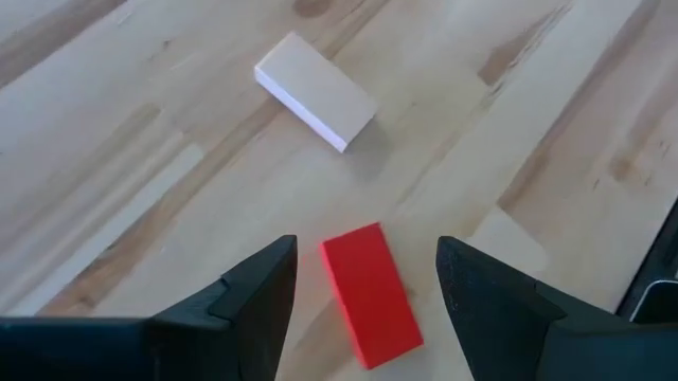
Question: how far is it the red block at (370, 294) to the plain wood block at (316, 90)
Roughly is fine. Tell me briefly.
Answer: Roughly 10 cm.

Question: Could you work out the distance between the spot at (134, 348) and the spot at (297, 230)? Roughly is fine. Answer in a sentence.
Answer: It comes to 14 cm.

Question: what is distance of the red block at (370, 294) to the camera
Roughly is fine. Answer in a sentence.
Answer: I'd estimate 16 cm.

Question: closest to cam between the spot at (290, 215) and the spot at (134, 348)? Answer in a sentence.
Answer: The spot at (134, 348) sits closer.

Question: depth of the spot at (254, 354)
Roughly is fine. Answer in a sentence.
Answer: It's roughly 7 cm from the lens.

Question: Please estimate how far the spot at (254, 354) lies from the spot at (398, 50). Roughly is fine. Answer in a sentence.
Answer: That's roughly 19 cm.

